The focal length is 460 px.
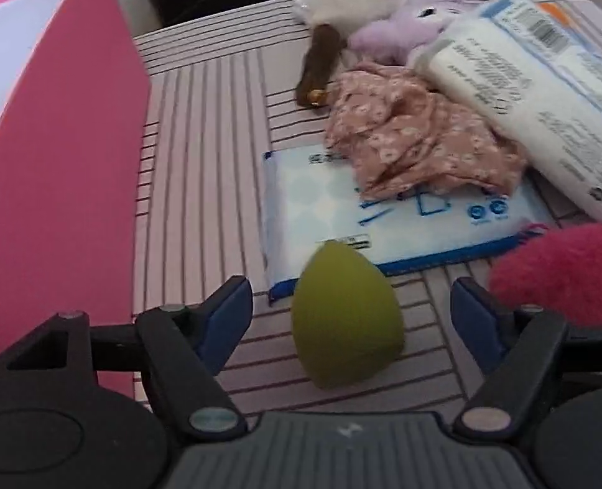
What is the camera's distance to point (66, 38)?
178 millimetres

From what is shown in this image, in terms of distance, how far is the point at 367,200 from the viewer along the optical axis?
0.672ft

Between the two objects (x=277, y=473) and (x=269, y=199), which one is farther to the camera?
(x=269, y=199)

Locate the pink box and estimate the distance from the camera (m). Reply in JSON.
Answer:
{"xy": [34, 142], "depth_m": 0.146}

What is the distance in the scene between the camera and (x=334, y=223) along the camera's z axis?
20.1 cm

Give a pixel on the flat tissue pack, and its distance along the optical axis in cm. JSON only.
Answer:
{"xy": [333, 223], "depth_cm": 20.2}

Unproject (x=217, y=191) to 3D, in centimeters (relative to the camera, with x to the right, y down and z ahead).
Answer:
(-4.4, -2.8, 24.2)

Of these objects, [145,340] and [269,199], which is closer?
[145,340]

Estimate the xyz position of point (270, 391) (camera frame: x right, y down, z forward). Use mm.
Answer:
(-13, 59, 179)

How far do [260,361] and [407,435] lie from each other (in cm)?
13.3

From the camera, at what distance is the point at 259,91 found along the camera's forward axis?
0.283m

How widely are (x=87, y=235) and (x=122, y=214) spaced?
0.147ft

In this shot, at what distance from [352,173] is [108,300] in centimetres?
12.6

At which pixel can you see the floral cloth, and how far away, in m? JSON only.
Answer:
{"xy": [407, 130], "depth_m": 0.183}

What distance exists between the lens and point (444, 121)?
7.53 inches

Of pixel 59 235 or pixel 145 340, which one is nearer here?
pixel 145 340

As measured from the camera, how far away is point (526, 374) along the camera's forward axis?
0.243ft

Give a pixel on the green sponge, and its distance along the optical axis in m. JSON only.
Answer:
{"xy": [348, 317], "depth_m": 0.157}

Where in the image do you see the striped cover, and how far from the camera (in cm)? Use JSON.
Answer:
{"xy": [196, 142], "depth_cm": 26.7}

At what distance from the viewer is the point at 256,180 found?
0.242m

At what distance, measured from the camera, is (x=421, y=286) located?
192 millimetres

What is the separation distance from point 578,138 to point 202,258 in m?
0.186
